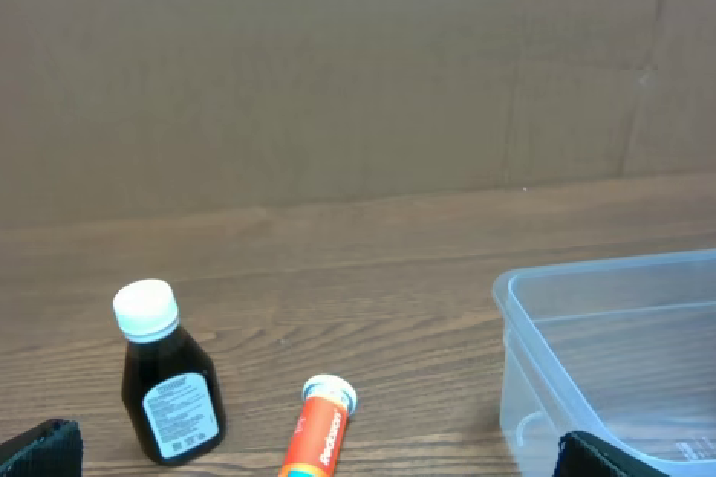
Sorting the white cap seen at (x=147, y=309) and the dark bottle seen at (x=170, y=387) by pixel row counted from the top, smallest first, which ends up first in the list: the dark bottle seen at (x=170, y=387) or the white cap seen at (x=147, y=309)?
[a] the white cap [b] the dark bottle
[a] the white cap
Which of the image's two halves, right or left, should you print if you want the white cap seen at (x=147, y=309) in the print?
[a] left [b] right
[a] left
